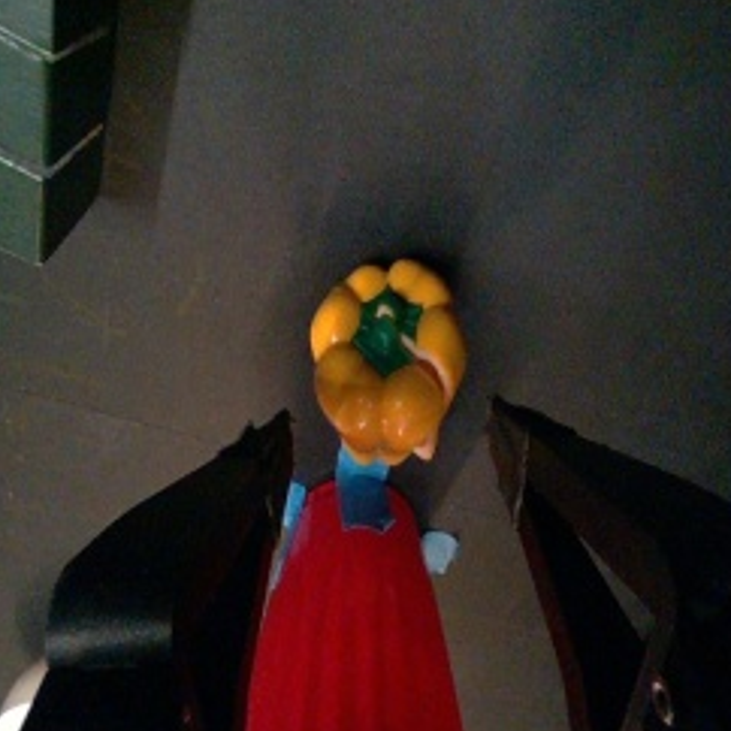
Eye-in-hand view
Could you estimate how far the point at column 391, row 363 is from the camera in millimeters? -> approx. 153 millimetres
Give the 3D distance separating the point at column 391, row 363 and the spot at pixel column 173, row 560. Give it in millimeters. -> approx. 89 millimetres
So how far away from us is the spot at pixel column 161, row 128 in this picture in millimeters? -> approx. 153 millimetres
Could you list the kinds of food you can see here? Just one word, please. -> Pepper
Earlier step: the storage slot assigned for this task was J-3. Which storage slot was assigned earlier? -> Slot J-3
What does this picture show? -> A gripper's two dark jaws are open on either side of a ridged red piece with blue tape at its tip, with a yellow-orange bell pepper with a green top just beyond it on a dark grey surface.
